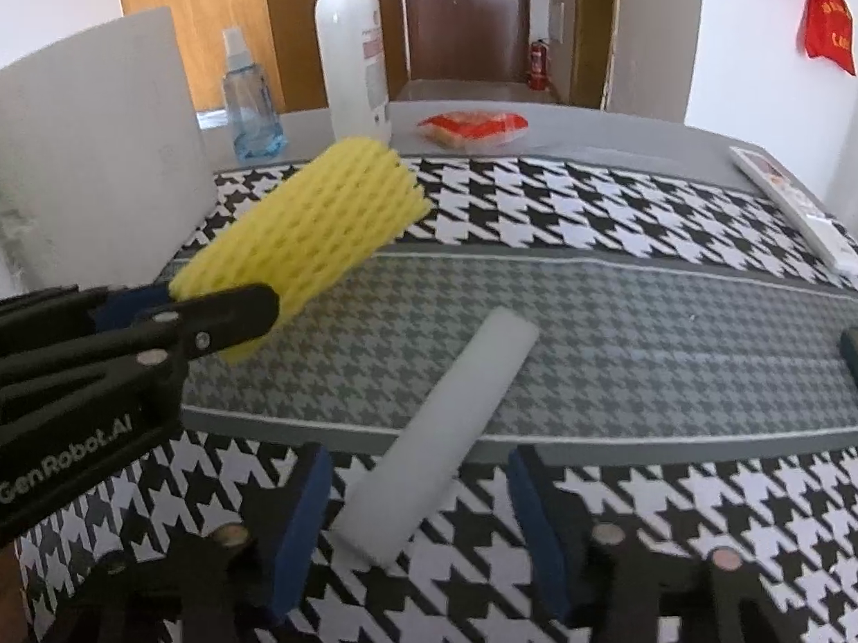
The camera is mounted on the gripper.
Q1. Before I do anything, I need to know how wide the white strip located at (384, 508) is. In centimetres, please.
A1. Around 2.2cm.

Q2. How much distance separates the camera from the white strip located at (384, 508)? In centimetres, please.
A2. Around 12.2cm.

